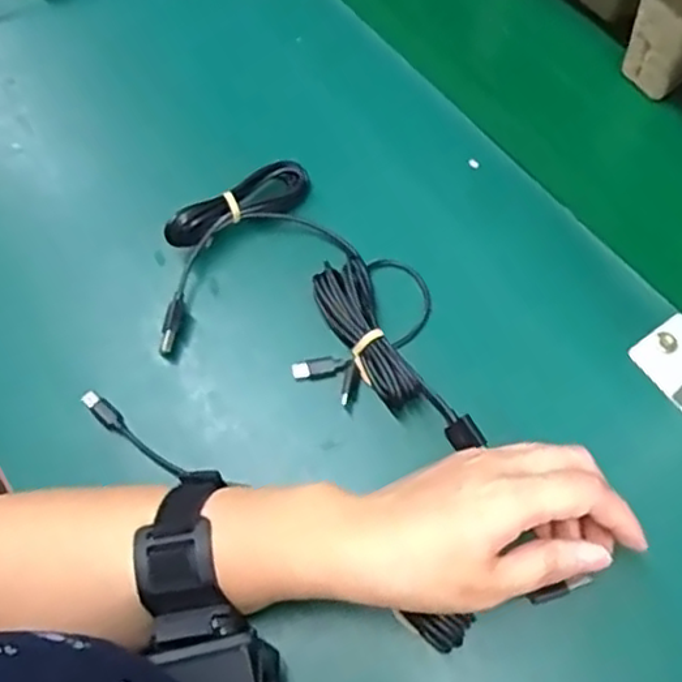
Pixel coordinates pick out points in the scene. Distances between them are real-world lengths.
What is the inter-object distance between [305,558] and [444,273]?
0.220 metres

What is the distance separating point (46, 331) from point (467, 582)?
0.382m

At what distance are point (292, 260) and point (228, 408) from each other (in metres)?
0.097

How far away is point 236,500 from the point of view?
0.374 m

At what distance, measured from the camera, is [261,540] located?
1.181 feet

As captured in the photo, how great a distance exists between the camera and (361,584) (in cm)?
35.2

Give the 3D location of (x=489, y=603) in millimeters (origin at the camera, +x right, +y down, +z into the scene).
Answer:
(62, 109, 351)

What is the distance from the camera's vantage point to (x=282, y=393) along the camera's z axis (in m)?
0.447

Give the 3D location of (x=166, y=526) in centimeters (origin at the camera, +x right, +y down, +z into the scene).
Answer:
(-7.7, 8.1, 36.1)

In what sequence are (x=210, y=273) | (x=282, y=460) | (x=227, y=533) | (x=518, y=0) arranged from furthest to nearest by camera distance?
(x=518, y=0), (x=210, y=273), (x=282, y=460), (x=227, y=533)

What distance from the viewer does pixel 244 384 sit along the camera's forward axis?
0.452m

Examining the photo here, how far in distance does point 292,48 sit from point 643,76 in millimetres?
224

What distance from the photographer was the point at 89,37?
55.9 centimetres

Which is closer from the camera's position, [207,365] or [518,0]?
[207,365]

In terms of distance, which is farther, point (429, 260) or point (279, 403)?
point (429, 260)

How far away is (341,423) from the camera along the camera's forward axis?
1.451 feet

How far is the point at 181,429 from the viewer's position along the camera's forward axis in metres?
0.446

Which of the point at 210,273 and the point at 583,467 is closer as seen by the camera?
the point at 583,467

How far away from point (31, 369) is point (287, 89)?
0.939 feet

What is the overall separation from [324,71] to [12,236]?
0.784 feet

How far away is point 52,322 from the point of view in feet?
1.944

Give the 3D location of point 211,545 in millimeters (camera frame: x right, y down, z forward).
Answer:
(-57, 88, 358)

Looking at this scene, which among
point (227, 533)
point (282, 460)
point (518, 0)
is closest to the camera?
point (227, 533)
